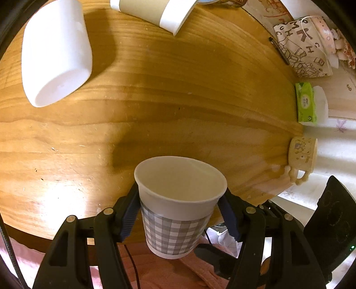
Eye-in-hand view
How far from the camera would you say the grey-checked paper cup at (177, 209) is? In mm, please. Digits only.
76

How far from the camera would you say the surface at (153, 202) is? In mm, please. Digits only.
81

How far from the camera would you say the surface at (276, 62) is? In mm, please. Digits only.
239

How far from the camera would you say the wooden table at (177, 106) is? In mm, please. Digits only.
141

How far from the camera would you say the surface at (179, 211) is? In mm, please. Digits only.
76

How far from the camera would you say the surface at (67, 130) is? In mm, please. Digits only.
97

